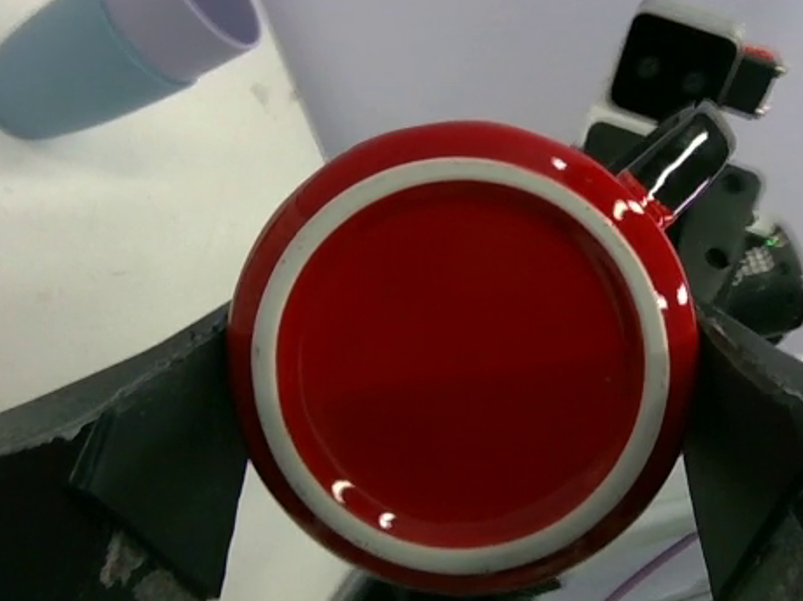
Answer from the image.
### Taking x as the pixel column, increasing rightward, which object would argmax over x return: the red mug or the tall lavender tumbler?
The red mug.

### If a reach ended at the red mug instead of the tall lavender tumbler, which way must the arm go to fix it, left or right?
Left.

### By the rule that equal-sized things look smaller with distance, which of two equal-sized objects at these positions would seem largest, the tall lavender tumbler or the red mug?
The red mug.

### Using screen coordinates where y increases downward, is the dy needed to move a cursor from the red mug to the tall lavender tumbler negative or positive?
Negative.

